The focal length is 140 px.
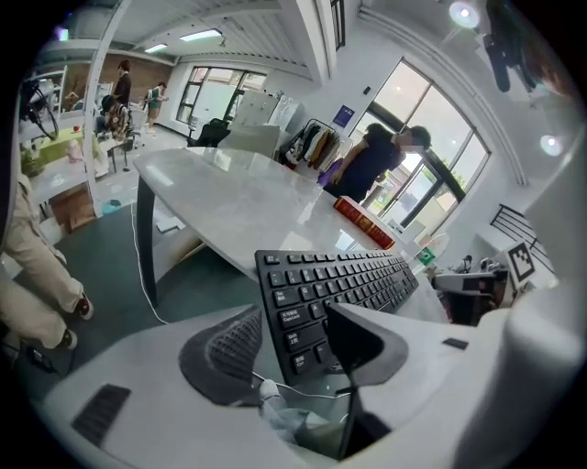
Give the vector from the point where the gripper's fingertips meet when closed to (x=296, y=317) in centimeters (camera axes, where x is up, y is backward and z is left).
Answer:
(-2.0, -0.5, 0.7)

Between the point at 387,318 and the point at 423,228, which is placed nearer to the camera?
the point at 387,318

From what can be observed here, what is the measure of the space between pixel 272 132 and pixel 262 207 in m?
2.731

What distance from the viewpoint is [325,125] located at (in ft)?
7.302

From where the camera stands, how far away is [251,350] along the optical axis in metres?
0.096

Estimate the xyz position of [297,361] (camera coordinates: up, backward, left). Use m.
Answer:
(-0.101, -0.089, -0.002)

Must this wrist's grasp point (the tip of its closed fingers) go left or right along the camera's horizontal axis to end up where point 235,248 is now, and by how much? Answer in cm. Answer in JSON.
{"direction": "left", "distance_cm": 8.1}

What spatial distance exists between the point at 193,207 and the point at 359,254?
0.284 meters

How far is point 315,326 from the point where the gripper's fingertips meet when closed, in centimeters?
3.5

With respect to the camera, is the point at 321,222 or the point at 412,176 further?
the point at 412,176

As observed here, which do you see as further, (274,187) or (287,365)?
(274,187)

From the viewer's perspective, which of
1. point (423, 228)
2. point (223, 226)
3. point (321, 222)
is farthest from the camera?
point (423, 228)

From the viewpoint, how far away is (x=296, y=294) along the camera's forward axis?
0.130 m

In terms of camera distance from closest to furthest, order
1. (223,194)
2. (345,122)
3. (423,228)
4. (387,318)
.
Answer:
1. (387,318)
2. (223,194)
3. (423,228)
4. (345,122)

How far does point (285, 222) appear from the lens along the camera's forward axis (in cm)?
26.4

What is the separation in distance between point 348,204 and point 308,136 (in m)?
2.607

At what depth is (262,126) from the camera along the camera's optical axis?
218.5 centimetres

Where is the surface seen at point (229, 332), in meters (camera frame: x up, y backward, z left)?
(-0.063, -0.074, 0.043)

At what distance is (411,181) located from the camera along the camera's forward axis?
2552mm

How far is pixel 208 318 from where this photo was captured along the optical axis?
3.08 inches

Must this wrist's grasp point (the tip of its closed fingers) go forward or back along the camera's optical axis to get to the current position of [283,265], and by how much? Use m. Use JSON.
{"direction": "forward", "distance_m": 0.039}

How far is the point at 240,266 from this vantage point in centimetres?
14.7

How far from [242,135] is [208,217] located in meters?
2.955

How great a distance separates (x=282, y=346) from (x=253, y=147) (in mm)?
2943

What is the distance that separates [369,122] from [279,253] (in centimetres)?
365.9

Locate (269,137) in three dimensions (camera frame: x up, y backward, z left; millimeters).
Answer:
(1849, -2237, 490)

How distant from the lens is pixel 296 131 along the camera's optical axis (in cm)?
252.4
